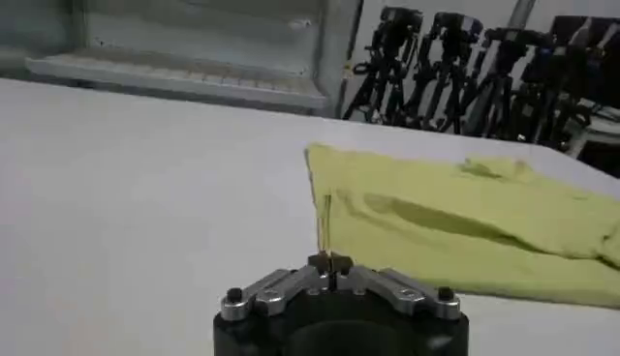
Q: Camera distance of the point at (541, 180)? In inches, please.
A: ~21.8 inches
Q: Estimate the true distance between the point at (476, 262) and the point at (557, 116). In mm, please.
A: ~1447 millimeters
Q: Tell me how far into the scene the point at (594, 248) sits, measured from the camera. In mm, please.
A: ~362 millimeters
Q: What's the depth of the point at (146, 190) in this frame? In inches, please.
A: ~12.9 inches
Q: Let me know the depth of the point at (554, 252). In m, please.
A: ~0.342 meters
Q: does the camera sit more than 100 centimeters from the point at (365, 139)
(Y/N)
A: N
